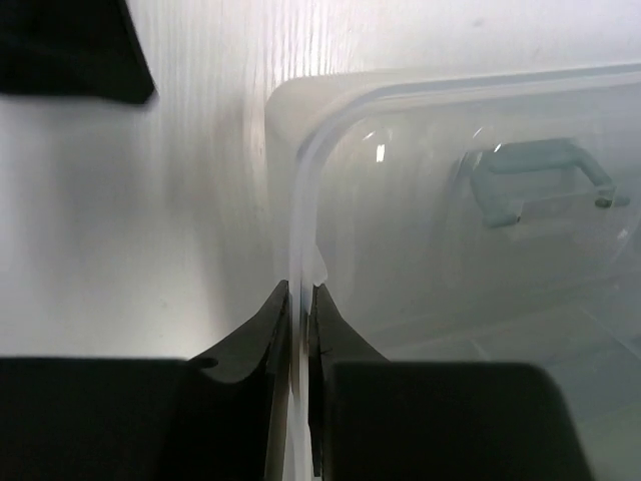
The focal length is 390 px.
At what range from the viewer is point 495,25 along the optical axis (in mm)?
268

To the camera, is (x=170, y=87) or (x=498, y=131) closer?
(x=170, y=87)

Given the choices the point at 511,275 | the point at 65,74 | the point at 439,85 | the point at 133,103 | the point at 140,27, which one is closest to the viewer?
the point at 65,74

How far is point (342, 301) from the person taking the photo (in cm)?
28.3

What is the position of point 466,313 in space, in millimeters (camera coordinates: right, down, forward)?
(112, 51, 301)

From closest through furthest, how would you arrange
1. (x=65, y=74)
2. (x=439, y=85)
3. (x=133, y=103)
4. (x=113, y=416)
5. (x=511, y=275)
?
(x=113, y=416) < (x=65, y=74) < (x=133, y=103) < (x=439, y=85) < (x=511, y=275)

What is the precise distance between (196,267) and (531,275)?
255 mm

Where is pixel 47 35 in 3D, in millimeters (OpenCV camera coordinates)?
(-102, -79, 145)

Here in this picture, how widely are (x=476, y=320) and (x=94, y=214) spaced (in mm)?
279

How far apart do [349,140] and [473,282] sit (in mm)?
144

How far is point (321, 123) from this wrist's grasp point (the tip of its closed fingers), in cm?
13.1

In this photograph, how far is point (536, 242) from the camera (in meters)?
0.301

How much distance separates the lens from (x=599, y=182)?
0.295 m

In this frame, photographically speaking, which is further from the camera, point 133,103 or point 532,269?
point 532,269

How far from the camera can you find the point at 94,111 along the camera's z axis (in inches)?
8.96

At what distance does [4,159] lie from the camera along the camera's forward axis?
0.734ft

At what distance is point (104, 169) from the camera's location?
9.35 inches

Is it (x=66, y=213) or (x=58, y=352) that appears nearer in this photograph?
(x=66, y=213)

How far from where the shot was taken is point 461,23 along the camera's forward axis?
26.2 cm

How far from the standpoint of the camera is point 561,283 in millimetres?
318

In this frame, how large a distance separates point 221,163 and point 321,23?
4.23 inches

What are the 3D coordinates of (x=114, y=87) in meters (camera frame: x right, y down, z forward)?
(-0.097, -0.075, 0.183)

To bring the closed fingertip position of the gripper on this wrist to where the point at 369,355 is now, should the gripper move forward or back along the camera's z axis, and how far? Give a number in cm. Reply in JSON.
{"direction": "back", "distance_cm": 6.8}

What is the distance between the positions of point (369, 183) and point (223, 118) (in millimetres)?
102

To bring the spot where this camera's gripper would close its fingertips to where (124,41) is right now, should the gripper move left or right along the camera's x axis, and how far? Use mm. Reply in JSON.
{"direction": "left", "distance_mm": 78}

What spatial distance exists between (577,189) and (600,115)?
0.054m

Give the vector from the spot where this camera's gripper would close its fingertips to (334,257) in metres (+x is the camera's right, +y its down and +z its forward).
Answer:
(0.015, -0.009, 0.122)
